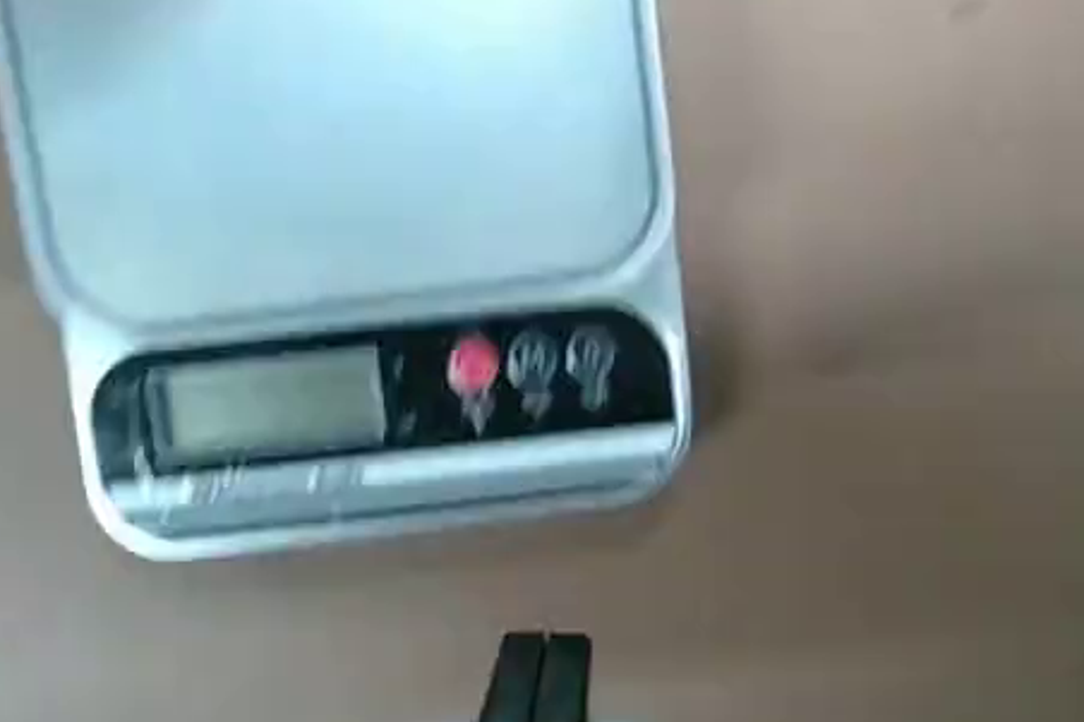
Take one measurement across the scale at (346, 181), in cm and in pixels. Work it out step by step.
Actual span ≈ 14.5 cm
Opposite edges: (14, 199), (666, 114)
Span in the image = √((666 − 14)² + (199 − 114)²) = 658 px
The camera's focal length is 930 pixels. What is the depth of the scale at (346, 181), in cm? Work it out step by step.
Depth = focal length × actual span ÷ span in the image = 930 × 14.5 ÷ 658 = 20.5 cm
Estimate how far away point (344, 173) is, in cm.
20.8
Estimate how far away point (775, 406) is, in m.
0.26
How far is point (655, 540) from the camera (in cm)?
26.0
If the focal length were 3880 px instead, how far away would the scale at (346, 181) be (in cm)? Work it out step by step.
Depth = focal length × actual span ÷ span in the image = 3880 × 14.5 ÷ 658 = 85.5 cm
